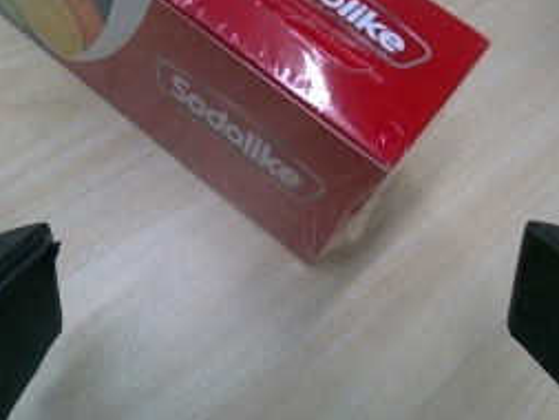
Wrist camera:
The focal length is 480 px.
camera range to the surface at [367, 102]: 103 mm
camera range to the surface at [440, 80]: 111 mm
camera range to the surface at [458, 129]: 179 mm
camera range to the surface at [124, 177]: 138 mm
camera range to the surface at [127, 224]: 131 mm
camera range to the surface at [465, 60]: 116 mm
